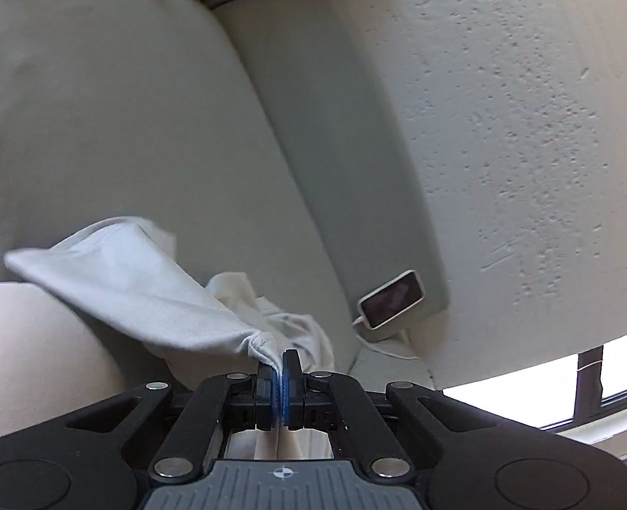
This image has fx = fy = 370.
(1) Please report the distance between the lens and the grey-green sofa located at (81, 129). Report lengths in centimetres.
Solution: 23.1 centimeters
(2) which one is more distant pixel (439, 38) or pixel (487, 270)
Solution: pixel (487, 270)
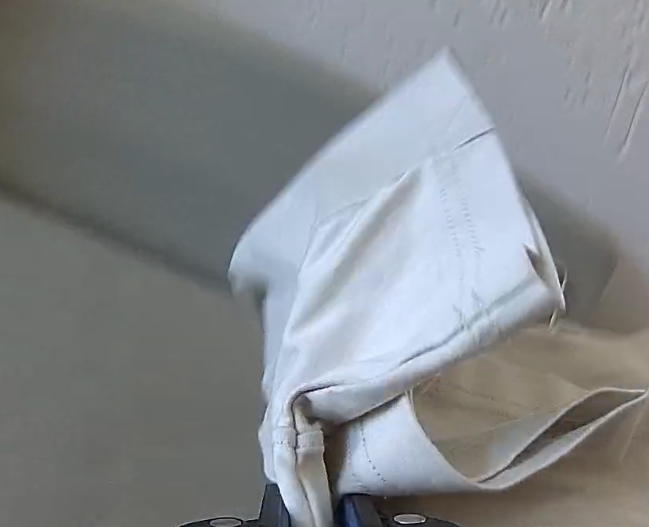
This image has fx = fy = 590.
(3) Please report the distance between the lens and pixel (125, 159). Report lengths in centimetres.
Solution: 62.1 centimeters
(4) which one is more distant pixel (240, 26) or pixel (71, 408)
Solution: pixel (240, 26)
